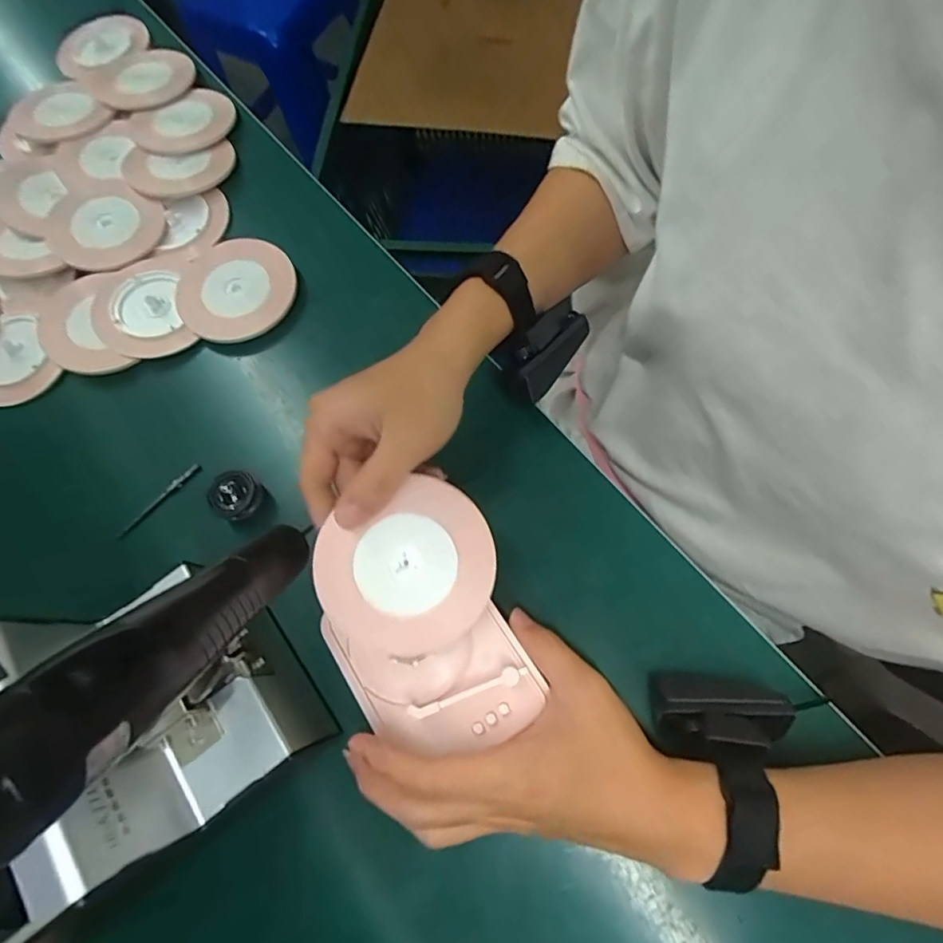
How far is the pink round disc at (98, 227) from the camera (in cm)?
47.8
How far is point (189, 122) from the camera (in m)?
0.517
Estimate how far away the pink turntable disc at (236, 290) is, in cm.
45.0
